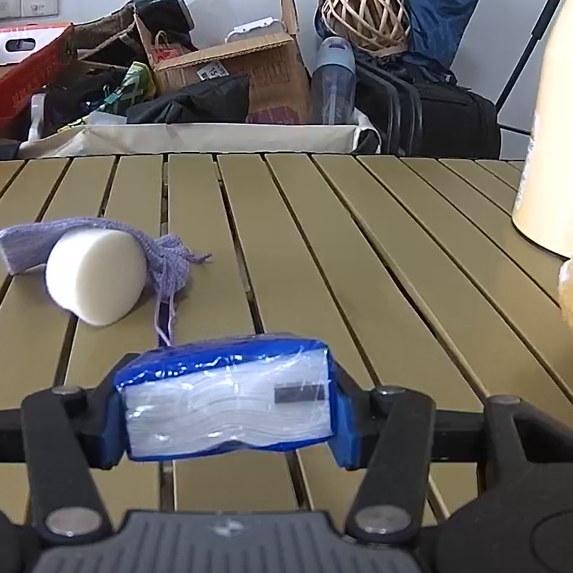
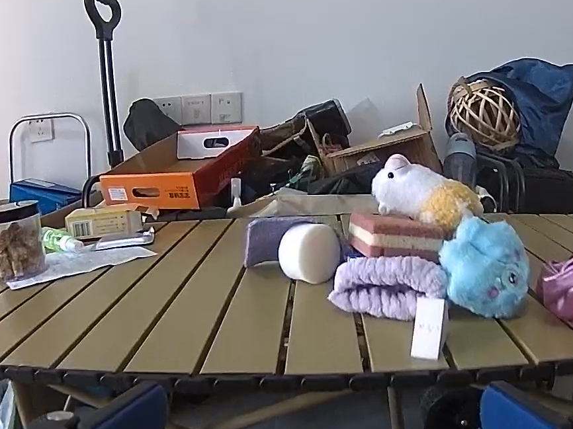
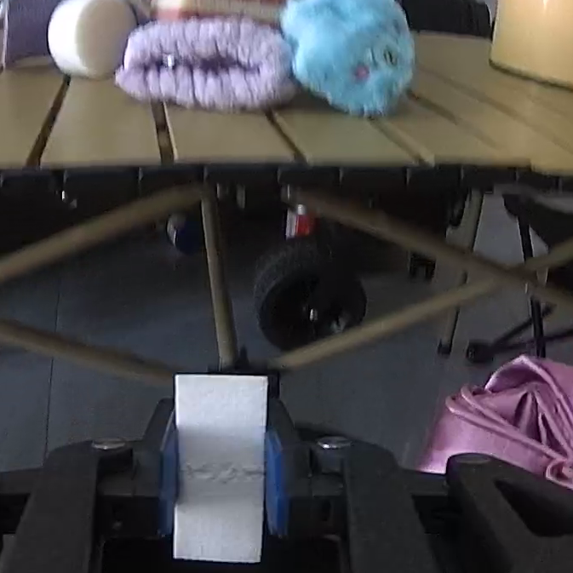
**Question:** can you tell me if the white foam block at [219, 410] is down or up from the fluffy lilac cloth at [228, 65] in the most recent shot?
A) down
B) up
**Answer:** A

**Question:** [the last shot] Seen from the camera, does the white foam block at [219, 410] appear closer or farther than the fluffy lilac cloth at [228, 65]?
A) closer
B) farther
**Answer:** A

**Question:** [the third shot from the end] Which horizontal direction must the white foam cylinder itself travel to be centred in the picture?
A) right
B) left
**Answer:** A

